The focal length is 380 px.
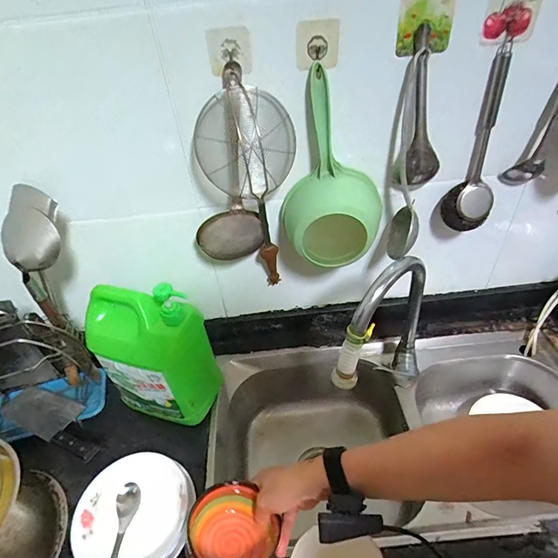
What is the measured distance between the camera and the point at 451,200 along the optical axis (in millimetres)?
689

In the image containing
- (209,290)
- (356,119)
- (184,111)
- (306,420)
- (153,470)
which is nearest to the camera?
(184,111)

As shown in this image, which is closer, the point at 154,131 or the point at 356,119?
the point at 154,131

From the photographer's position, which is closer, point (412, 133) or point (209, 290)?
point (412, 133)

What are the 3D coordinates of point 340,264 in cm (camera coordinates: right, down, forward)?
(10.9, -2.7, 68.5)

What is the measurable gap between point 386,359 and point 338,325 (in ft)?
0.422

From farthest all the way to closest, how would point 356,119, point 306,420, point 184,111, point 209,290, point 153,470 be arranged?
point 306,420, point 209,290, point 356,119, point 153,470, point 184,111

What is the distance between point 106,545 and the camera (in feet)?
1.881

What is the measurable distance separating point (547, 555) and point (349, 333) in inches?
16.95

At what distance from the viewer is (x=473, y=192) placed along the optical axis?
664 mm

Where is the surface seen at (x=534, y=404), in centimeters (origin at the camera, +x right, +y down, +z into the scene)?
(55.0, 27.0, 82.3)

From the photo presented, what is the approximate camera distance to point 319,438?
91.3 centimetres

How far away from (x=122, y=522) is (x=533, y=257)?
0.944m

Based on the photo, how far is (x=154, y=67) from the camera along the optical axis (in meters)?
0.543

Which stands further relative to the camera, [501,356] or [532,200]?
[501,356]

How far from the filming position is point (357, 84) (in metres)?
0.695

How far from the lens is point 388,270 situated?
22.94 inches

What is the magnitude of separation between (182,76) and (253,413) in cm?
73.5

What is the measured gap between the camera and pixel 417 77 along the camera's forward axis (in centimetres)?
55.9

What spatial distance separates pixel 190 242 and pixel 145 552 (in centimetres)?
51.4

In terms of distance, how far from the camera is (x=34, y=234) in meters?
0.593

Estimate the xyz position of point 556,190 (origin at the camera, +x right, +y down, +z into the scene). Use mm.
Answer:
(498, -158, 687)

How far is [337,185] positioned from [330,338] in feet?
1.299
